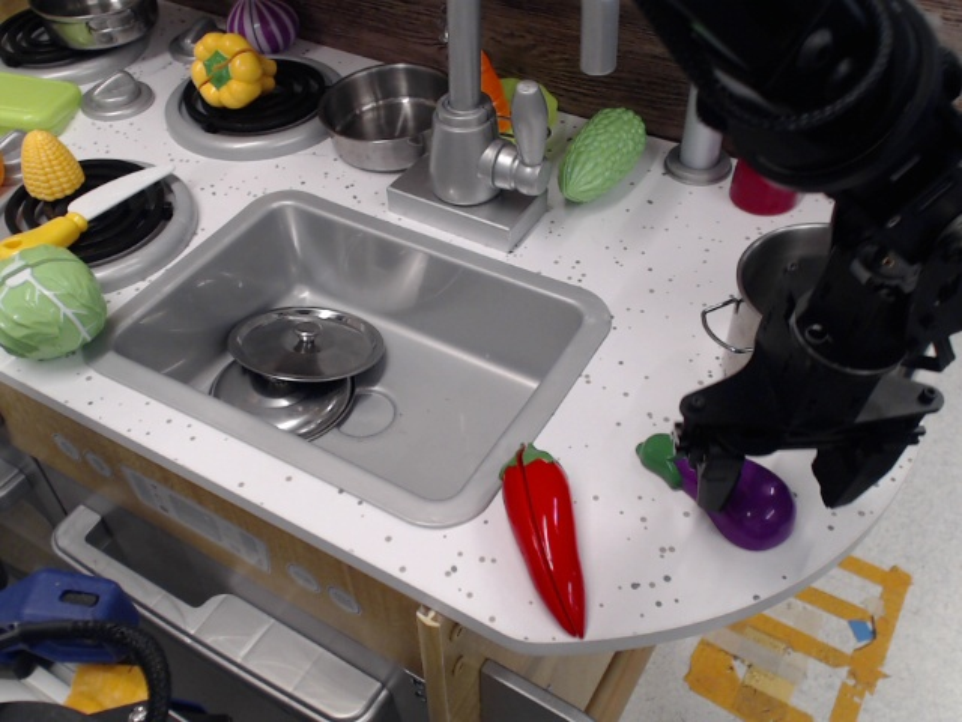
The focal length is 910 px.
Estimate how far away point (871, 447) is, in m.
0.36
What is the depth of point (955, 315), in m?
0.29
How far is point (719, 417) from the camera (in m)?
0.35
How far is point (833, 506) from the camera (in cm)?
39.7
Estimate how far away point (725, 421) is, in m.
0.35
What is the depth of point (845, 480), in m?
0.39
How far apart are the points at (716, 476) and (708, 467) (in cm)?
0.6
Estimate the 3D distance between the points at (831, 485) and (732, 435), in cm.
7.1
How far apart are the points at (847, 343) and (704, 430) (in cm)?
7.4
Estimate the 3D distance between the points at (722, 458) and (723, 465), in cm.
0.5
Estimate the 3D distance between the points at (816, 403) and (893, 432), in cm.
5.0
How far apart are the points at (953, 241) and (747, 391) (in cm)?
11.4
